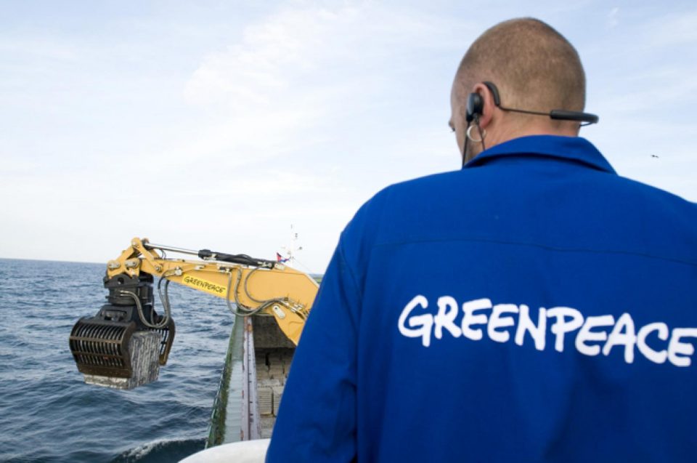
(1) camera to the jacket collar distance pls
Use cm.
Solution: About 100.3 cm.
